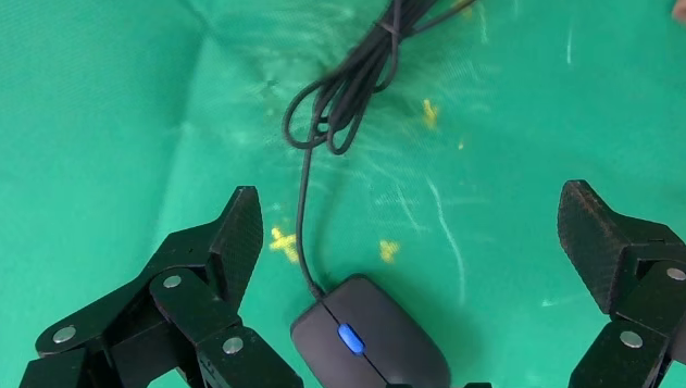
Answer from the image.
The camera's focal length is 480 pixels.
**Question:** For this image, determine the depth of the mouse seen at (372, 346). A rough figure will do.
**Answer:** Approx. 0.26m.

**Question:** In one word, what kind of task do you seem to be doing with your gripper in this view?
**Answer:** Grasping

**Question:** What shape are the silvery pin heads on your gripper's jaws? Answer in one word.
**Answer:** Round

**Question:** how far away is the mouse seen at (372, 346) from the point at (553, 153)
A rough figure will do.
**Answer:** Approx. 0.15m.

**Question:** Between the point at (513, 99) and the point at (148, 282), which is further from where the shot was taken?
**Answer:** The point at (513, 99).

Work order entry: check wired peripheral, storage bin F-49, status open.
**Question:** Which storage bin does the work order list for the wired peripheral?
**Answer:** The work order lists storage bin F-49.

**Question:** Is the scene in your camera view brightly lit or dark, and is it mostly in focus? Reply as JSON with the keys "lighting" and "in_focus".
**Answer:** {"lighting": "bright", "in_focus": true}

